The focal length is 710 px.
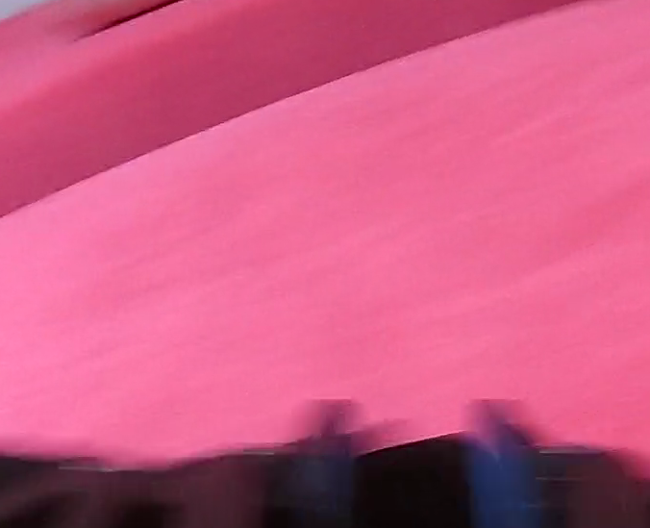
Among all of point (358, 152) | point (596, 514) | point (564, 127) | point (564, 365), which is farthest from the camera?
point (358, 152)

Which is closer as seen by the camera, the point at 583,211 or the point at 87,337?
the point at 583,211

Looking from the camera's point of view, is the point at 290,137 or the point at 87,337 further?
the point at 290,137

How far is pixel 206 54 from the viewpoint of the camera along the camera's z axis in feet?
2.87

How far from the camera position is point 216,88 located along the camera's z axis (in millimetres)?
893

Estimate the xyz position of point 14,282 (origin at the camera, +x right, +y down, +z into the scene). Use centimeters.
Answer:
(-21.5, 1.3, 46.4)

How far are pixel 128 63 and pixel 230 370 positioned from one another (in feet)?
2.22

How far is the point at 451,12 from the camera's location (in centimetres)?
84.8

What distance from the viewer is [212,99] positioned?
2.951 feet

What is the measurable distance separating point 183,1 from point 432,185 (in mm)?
693

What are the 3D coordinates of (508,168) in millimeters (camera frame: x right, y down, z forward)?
(93, -49, 358)

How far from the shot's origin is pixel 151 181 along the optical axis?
1.622 ft

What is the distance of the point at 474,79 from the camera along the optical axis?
0.45m

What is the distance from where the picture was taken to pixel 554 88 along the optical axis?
40.5 centimetres

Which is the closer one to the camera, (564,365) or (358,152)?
(564,365)

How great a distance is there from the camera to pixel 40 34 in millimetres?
1200

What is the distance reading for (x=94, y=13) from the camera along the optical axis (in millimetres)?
937

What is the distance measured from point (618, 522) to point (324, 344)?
23.8 centimetres

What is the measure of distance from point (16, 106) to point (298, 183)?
2.175 feet

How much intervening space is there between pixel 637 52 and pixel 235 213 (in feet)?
0.87

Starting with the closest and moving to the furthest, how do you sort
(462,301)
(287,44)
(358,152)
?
(462,301)
(358,152)
(287,44)

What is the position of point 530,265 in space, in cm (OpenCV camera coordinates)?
(8.8, 0.1, 30.0)

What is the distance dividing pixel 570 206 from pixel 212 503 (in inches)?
10.79
